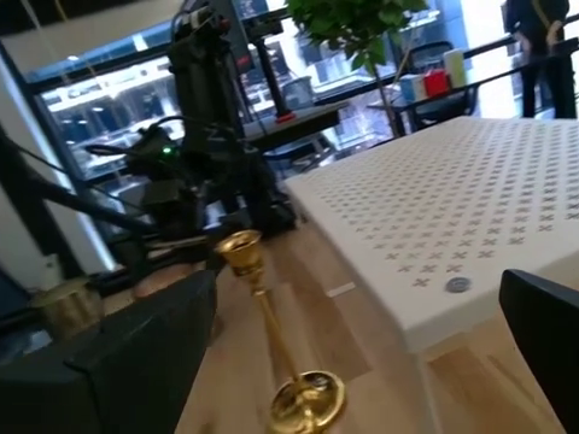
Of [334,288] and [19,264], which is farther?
[19,264]

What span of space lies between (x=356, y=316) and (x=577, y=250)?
292 mm

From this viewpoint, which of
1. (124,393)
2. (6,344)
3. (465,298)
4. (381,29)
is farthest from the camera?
(6,344)

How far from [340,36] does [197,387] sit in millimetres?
496

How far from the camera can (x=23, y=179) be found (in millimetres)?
675

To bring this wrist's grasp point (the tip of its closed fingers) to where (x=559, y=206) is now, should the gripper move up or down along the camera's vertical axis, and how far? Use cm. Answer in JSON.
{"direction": "up", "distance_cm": 2.4}

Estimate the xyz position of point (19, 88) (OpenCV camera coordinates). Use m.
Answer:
(-2.217, -1.064, 3.459)

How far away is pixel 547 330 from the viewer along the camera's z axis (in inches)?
3.22

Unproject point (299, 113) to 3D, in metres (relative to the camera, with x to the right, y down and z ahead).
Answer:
(0.039, -0.355, 1.352)

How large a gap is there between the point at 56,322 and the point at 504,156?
0.562m

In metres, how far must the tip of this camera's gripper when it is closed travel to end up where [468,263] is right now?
0.077

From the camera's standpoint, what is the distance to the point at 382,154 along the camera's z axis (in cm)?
39.5

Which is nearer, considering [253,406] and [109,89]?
[253,406]

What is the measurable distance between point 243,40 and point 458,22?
2914 millimetres

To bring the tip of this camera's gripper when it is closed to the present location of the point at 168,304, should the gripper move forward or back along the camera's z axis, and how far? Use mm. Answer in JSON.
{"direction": "back", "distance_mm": 23}

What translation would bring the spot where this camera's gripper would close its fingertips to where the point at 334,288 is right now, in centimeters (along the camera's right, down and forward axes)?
(3.6, 7.1, 37.8)

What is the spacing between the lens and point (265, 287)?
55.2cm

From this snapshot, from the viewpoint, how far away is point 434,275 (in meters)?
0.161

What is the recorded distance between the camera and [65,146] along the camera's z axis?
11.982 ft

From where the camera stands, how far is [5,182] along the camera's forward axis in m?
0.670

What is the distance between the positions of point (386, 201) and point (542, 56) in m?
2.875

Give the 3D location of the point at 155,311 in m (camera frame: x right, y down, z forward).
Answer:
(-0.027, 0.019, 0.081)

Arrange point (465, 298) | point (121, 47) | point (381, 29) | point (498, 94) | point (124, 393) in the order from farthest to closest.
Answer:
point (121, 47), point (498, 94), point (381, 29), point (465, 298), point (124, 393)

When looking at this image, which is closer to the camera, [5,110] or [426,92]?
[426,92]

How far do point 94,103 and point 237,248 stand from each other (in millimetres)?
3861

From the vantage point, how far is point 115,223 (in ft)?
2.328

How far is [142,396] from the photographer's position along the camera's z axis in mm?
74
